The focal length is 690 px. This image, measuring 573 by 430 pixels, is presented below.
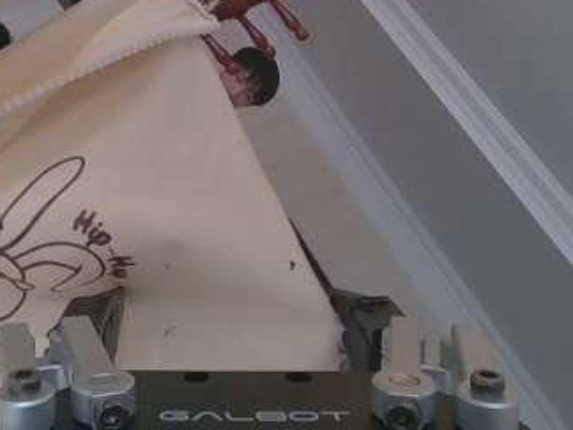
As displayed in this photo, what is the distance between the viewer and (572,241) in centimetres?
285.7

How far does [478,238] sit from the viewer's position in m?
3.41

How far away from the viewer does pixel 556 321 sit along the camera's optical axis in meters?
3.17

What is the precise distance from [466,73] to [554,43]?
562 millimetres

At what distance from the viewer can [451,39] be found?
3001 millimetres

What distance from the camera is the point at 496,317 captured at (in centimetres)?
364.7

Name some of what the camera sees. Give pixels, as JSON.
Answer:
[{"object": "printed logo", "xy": [22, 280]}]

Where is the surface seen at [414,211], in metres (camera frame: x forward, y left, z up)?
(3.875, -0.681, 0.027)

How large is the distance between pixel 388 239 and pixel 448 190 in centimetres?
56.1

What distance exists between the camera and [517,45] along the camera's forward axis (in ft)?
8.76

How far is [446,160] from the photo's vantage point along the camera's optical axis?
3.29m

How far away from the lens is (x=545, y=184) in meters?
2.89

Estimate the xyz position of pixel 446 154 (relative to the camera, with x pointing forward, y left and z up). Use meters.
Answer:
(3.274, -0.723, 0.282)

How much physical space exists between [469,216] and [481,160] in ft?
1.37

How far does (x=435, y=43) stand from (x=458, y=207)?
808 mm
